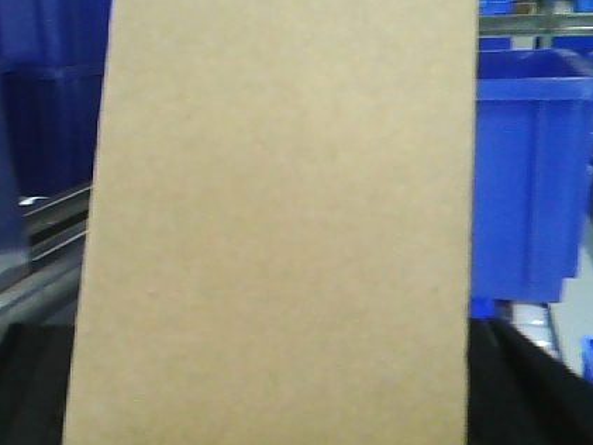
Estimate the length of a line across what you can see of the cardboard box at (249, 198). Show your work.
True size ≈ 4.7 cm
Edge pixels: (92, 194), (471, 206)
Size in the image = sqrt((471 - 92)^2 + (206 - 194)^2) = 379 px
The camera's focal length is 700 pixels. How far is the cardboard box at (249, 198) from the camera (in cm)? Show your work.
Distance = focal length * true size / size in the image = 700 * 4.7 / 379 = 8.7 cm
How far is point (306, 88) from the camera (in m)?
0.084
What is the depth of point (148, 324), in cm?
8.3
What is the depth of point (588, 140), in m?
0.477
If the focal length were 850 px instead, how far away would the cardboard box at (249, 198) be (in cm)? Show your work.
Distance = focal length * true size / size in the image = 850 * 4.7 / 379 = 10.5 cm
